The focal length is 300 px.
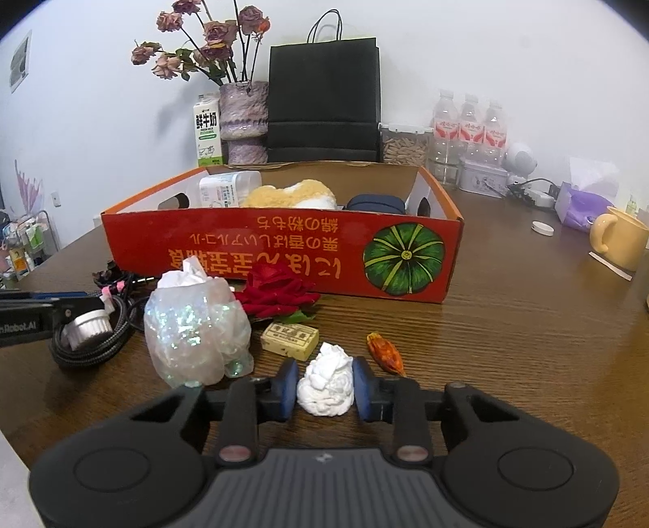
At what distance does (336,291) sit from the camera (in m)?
0.240

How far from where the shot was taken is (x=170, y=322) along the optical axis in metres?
0.135

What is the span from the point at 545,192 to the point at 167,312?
2.752ft

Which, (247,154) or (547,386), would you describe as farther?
(247,154)

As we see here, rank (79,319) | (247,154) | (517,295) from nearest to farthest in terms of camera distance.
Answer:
(79,319) < (517,295) < (247,154)

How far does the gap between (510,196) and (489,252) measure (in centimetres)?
37.5

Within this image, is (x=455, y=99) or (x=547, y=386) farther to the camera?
(x=455, y=99)

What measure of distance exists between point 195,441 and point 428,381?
0.138 metres

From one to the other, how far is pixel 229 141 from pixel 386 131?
0.391m

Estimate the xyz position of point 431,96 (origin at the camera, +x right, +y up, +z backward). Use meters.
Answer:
(0.258, 0.479, -0.586)

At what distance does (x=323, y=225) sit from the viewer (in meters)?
0.209

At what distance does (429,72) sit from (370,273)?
0.651m

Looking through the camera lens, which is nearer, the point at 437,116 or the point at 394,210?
the point at 394,210

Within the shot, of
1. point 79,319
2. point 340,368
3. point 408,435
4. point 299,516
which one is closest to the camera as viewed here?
point 299,516

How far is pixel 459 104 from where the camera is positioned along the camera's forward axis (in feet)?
1.874

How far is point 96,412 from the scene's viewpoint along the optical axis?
0.138m

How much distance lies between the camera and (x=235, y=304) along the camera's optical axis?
0.508 feet

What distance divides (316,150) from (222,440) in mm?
674

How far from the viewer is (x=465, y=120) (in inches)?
22.53

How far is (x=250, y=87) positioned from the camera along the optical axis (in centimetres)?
57.7

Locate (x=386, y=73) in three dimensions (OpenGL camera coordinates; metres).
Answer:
(0.150, 0.536, -0.584)

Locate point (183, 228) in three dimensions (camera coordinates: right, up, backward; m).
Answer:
(-0.118, 0.054, -0.228)

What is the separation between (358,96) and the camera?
543 millimetres
